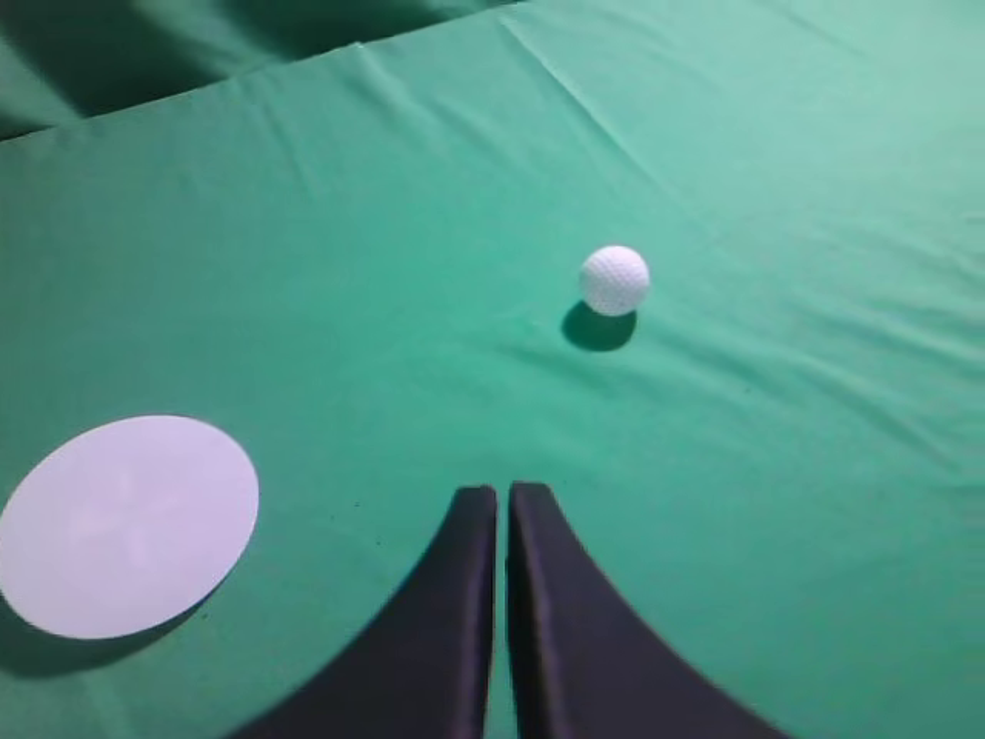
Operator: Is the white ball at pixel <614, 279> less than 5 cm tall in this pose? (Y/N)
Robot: Y
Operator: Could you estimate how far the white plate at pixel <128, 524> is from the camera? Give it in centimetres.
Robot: From the look of it, the white plate at pixel <128, 524> is 36.9 cm from the camera.
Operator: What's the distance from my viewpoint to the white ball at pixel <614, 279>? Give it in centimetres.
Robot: From the lens, the white ball at pixel <614, 279> is about 42.0 cm away.
